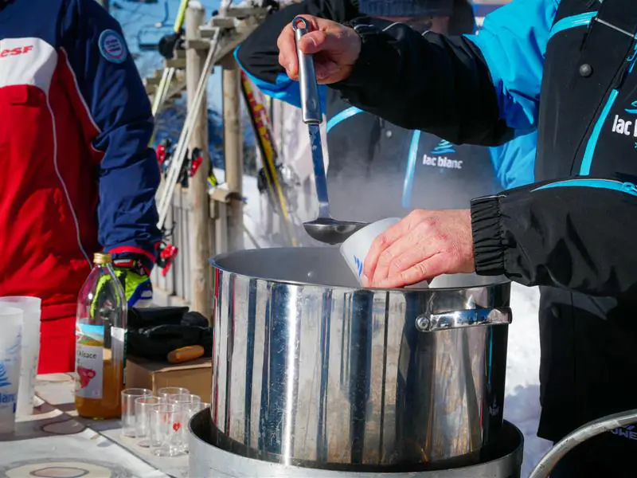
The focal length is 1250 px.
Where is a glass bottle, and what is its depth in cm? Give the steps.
Location: (100, 342)
Endpoints: (99, 418), (102, 252)
Span in the image = √((102 - 99)² + (418 - 252)²) = 166 px
Physical span ≈ 27.5 cm
Depth = focal length × physical span / span in the image = 1250 × 27.5 / 166 = 207.1 cm
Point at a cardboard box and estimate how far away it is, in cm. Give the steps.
Location: (171, 375)
Endpoints: (126, 371), (212, 379)
Span in the image = √((212 - 126)² + (379 - 371)²) = 86 px
Physical span ≈ 14.7 cm
Depth = focal length × physical span / span in the image = 1250 × 14.7 / 86 = 213.7 cm
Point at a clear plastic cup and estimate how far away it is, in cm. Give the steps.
Location: (364, 246)
Endpoints: (347, 238), (427, 283)
Span in the image = √((427 - 347)² + (283 - 238)²) = 92 px
Physical span ≈ 11.9 cm
Depth = focal length × physical span / span in the image = 1250 × 11.9 / 92 = 161.7 cm
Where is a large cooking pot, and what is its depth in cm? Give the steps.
Location: (354, 365)
Endpoints: (213, 346), (502, 384)
Span in the image = √((502 - 213)² + (384 - 346)²) = 291 px
Physical span ≈ 35.4 cm
Depth = focal length × physical span / span in the image = 1250 × 35.4 / 291 = 152.1 cm
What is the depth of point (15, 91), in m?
2.537
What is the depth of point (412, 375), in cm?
150.5
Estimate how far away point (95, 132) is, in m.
2.658
